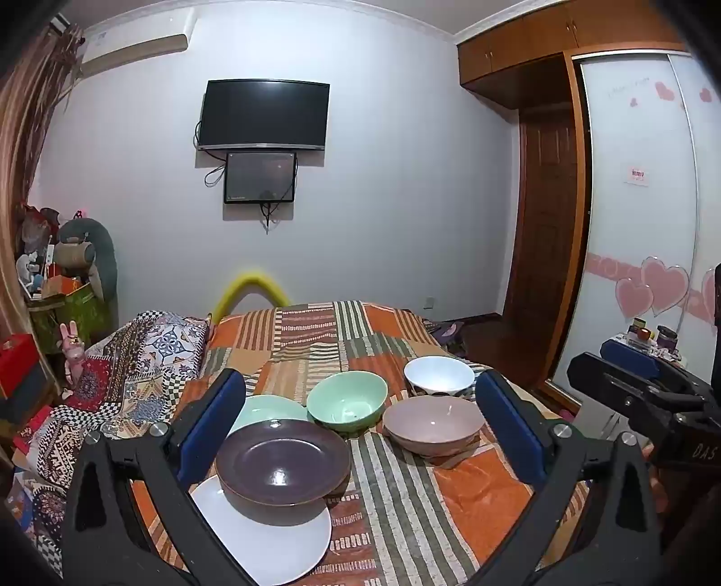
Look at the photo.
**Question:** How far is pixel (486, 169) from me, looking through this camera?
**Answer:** Approximately 195.5 cm.

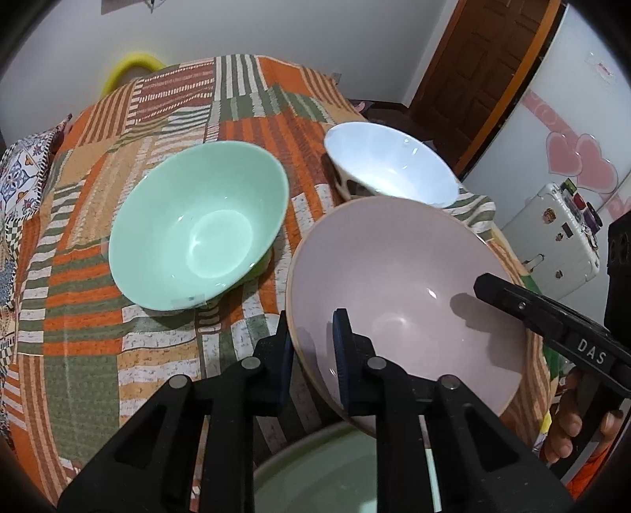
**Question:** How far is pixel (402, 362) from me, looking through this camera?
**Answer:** Approximately 14.2 cm.

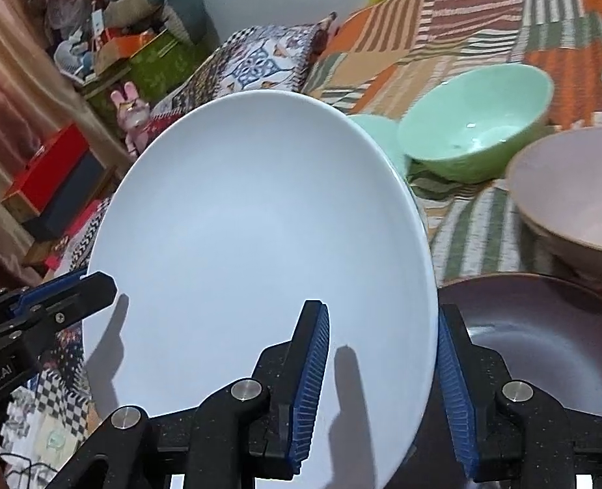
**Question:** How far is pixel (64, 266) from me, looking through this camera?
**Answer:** Approximately 75.5 cm.

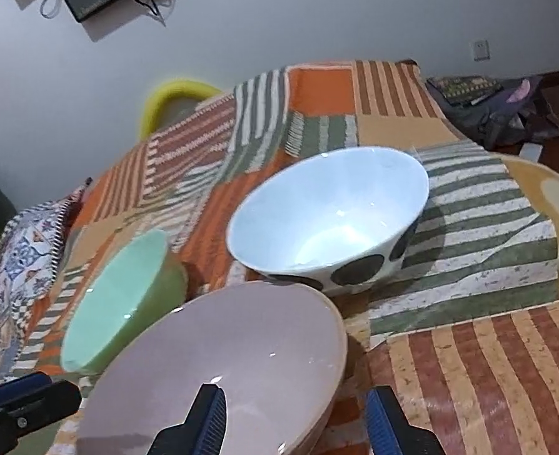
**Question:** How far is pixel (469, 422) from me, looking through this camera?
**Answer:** Approximately 14.0 cm.

